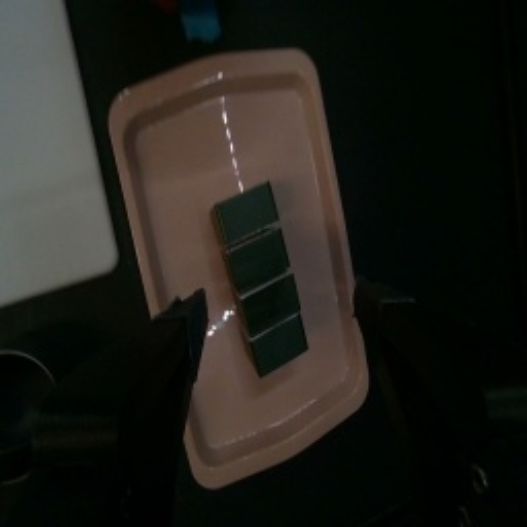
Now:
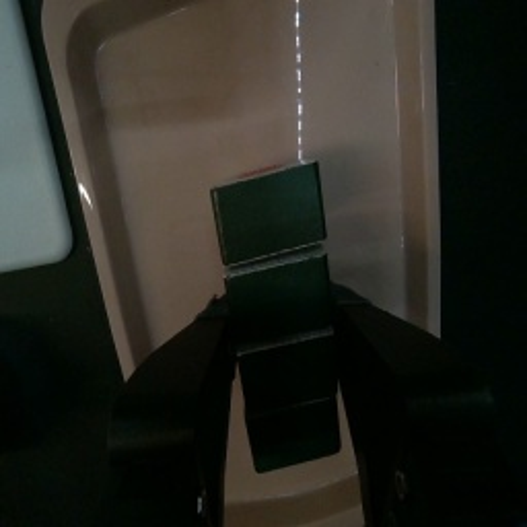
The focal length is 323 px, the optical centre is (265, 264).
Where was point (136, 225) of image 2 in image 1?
[163, 241]
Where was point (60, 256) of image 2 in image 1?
[111, 268]
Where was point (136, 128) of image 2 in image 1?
[162, 180]
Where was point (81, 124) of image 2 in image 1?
[129, 180]
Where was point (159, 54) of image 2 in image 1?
[175, 136]
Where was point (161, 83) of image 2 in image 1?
[176, 152]
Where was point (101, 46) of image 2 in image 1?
[140, 134]
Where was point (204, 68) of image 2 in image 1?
[202, 142]
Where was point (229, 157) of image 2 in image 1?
[219, 192]
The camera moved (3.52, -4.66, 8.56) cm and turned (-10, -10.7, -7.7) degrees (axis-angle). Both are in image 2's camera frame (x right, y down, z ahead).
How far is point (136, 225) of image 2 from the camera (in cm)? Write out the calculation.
In image 1: (163, 241)
Lens distortion: small, but non-square pixels can throw off triangulation
Depth: about 15.1 cm
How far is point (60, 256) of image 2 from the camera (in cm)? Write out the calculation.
In image 1: (111, 268)
Lens distortion: small
With the camera's turn undone = (111, 268) rotated by (10, 10.7, 7.7) degrees = (182, 197)
Parallax in x = 182 - 60 = 122 px
Pixels from centre = 182 - 265 = -83 px
Depth = (focal length * move right - pixels from centre * move ahead) / parallax = (323 * 3.52 - (-83) * 8.56) / 122 = (1136.96 - (-710.48)) / 122 = 1847.44 / 122 = 15.1 cm
